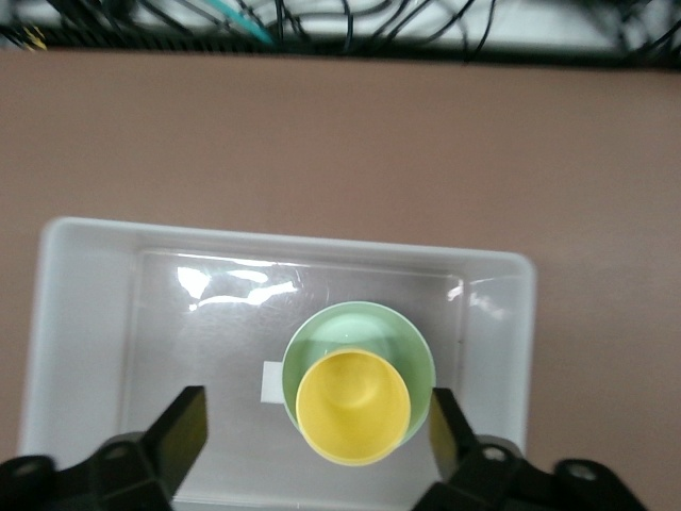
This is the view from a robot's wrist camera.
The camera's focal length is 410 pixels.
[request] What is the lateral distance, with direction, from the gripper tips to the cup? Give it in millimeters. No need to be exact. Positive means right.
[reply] +18
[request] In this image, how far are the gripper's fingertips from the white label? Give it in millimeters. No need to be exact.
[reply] 209
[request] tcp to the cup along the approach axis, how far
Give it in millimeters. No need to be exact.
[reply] 174
